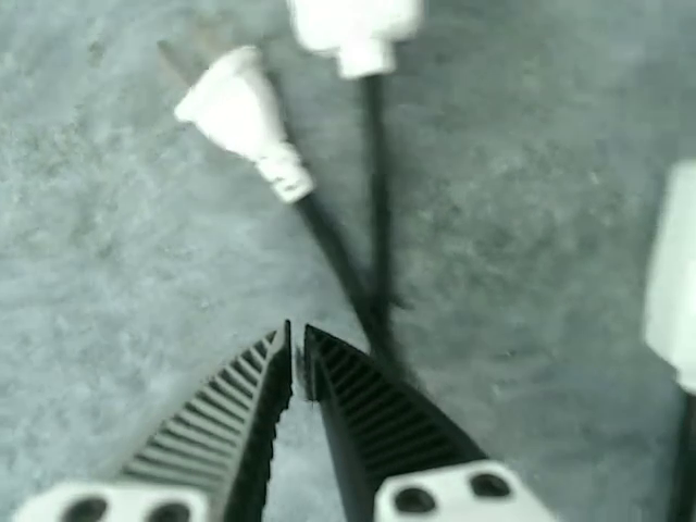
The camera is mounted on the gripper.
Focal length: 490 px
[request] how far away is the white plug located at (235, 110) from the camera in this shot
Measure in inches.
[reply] 4.5in.
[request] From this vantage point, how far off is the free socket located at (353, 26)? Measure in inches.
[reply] 4.1in.
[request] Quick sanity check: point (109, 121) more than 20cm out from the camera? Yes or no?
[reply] No.
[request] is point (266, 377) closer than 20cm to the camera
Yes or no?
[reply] Yes.
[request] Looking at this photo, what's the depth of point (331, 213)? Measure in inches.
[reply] 4.9in.
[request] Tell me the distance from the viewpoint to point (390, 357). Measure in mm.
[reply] 127mm.
